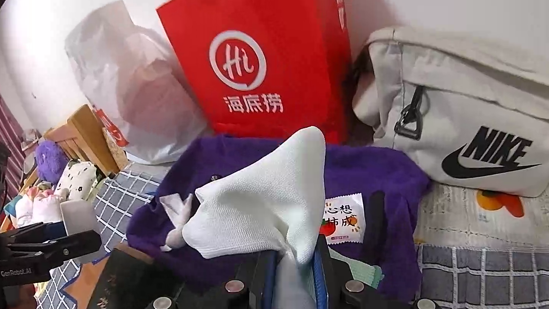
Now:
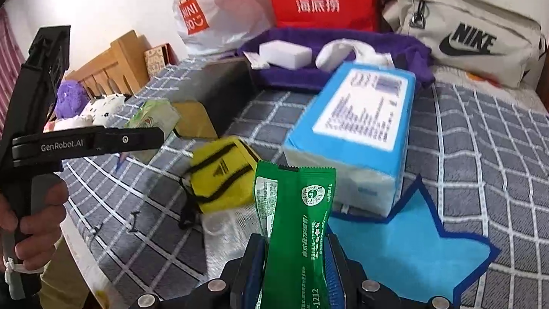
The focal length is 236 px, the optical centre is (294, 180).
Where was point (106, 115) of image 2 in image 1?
[79, 189]
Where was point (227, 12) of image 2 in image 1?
[140, 126]
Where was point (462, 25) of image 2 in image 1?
[483, 129]
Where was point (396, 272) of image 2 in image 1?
out of view
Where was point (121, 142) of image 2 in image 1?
moved
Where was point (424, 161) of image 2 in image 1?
out of view
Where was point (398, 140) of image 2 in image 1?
out of view
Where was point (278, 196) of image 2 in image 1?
out of view
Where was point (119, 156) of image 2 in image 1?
out of view
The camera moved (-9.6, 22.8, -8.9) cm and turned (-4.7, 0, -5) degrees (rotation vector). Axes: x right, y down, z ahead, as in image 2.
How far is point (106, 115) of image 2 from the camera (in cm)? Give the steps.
Same point in image 1: (79, 189)
Lens distortion: too large to triangulate
Depth by eye ~ 92.3 cm
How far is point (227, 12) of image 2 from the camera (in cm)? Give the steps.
Same point in image 1: (140, 126)
Lens distortion: too large to triangulate
Depth by eye ~ 40.5 cm
